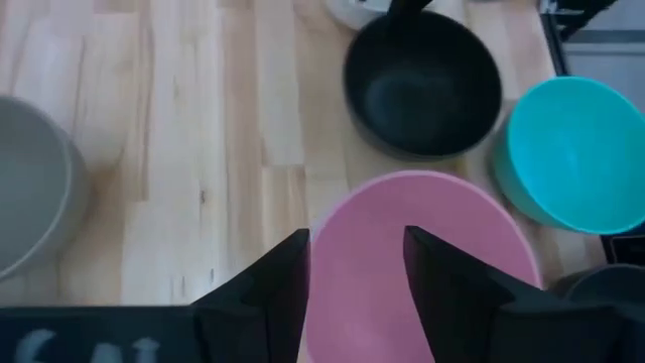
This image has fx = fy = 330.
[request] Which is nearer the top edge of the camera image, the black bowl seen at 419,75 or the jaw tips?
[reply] The black bowl seen at 419,75.
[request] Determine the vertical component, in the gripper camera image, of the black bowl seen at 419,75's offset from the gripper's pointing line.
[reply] 4.7 centimeters up.
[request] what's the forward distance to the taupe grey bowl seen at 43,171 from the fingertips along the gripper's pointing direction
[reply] Approximately 17.5 centimeters.
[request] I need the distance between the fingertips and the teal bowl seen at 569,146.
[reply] Approximately 35.4 centimeters.
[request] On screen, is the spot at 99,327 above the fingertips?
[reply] No.
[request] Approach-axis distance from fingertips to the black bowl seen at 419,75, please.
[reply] Approximately 27.8 centimeters.
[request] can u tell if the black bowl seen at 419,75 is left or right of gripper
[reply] Right.
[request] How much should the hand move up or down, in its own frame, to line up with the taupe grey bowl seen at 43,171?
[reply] 3.2 centimeters down.
